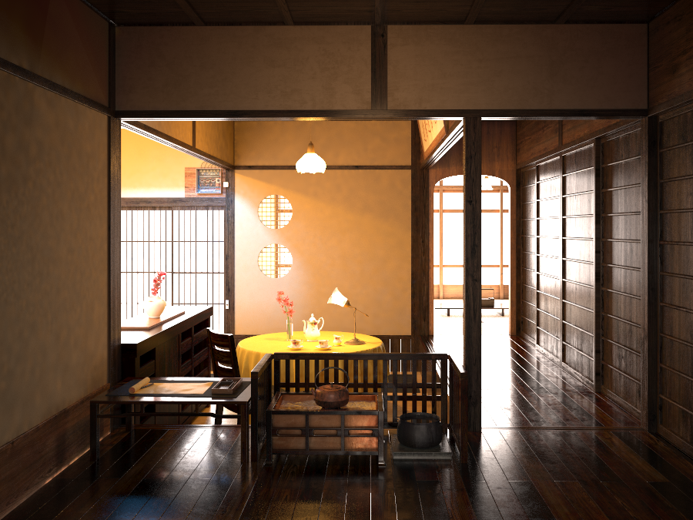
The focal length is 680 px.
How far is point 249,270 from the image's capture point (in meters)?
8.32

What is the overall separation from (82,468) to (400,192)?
208 inches

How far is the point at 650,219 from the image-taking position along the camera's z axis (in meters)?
4.30

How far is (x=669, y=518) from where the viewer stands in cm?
308

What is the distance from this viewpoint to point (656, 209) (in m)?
4.29

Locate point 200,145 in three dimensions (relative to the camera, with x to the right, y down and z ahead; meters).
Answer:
(-1.42, -1.11, 6.63)

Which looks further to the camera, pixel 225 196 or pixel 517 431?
pixel 225 196

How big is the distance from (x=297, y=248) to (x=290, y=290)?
0.51 meters

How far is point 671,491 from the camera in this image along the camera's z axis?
133 inches

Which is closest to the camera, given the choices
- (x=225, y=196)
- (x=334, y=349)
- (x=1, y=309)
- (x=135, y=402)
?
(x=1, y=309)

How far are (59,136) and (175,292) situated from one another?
678cm

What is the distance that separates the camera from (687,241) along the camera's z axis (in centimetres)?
391

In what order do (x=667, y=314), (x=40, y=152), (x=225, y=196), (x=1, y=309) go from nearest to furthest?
(x=1, y=309), (x=40, y=152), (x=667, y=314), (x=225, y=196)

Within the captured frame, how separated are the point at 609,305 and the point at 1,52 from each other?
4.37 metres

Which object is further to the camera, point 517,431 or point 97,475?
point 517,431

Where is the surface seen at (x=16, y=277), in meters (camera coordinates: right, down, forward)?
(-1.54, 0.08, 3.23)

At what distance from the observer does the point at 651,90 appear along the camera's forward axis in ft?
13.9

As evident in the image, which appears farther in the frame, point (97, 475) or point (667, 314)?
point (667, 314)

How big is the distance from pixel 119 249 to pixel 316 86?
5.48 ft

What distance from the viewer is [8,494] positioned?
10.4 ft

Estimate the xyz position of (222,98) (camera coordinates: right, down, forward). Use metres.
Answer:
(-0.79, -1.04, 4.36)

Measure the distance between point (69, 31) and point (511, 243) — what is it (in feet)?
19.0

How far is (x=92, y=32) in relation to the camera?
403 centimetres
